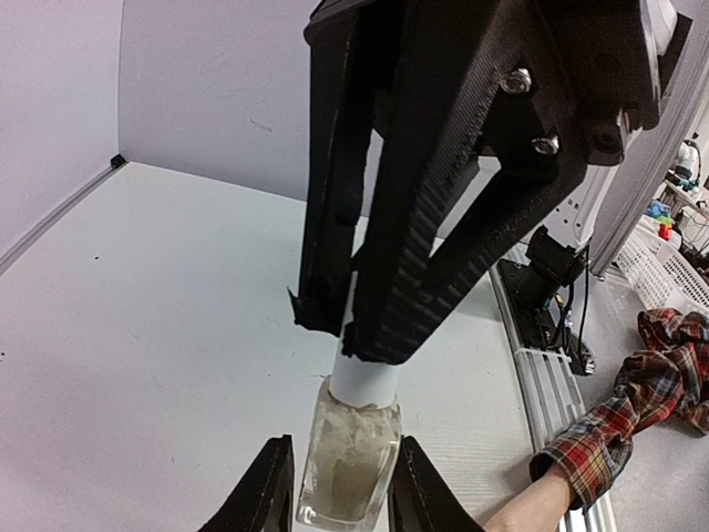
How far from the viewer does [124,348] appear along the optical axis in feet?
1.139

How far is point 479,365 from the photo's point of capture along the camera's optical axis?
1.484 ft

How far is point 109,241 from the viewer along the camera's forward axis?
46.5cm

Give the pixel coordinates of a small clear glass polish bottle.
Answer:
[349, 467]

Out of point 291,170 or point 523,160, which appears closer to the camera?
point 523,160

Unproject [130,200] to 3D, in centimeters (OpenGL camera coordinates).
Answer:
(-35.6, 9.7, -55.1)

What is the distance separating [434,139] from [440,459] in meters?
0.363

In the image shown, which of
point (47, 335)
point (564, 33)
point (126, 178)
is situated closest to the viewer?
point (564, 33)

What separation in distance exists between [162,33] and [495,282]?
2.377ft

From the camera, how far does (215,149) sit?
65.5 centimetres

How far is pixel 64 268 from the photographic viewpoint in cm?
40.3

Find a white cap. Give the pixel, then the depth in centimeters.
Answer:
(366, 371), 7.9 centimeters

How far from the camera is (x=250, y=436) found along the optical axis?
31.6 cm

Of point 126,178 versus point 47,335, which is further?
point 126,178

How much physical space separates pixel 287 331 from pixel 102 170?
0.530 m

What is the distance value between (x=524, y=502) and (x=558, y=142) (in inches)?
12.59

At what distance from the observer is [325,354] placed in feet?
1.360

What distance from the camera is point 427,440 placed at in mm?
352

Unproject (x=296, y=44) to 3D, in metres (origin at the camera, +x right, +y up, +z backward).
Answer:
(-0.078, 0.342, -0.535)
